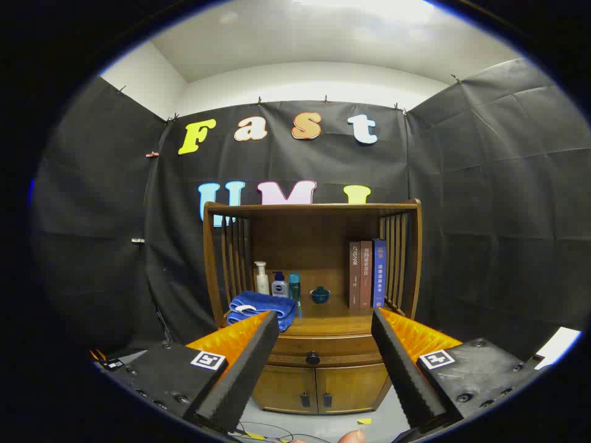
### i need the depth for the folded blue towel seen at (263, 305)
54.4 centimetres.

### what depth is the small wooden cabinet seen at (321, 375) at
41.1 centimetres.

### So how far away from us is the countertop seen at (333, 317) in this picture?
56.2 centimetres.

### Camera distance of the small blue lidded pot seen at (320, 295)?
68.1 centimetres.

